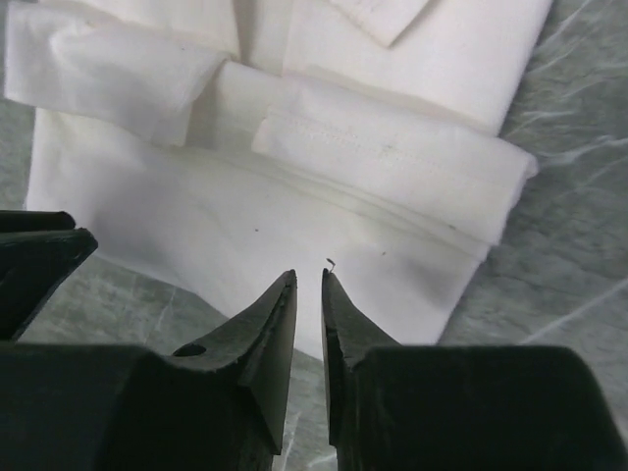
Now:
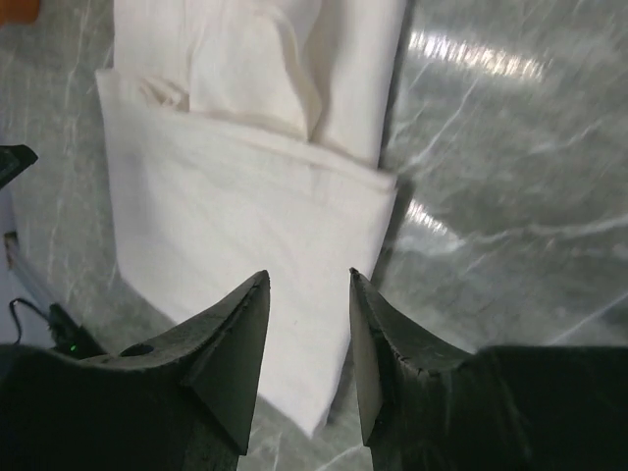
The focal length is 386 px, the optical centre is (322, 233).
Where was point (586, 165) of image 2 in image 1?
out of view
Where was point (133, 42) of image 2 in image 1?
out of view
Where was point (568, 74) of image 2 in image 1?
out of view
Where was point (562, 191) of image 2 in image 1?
out of view
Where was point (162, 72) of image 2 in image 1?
out of view
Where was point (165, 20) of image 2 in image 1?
out of view
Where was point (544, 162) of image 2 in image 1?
out of view
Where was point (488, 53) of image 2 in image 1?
out of view
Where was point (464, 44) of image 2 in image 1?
out of view
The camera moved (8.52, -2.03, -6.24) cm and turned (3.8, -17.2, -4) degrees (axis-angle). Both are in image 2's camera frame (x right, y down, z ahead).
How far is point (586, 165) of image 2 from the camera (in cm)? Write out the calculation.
Same point in image 1: out of view, so can't triangulate
Depth ≈ 14.4 cm
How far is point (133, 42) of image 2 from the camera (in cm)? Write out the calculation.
Same point in image 1: out of view, so can't triangulate
Depth ≈ 29.0 cm
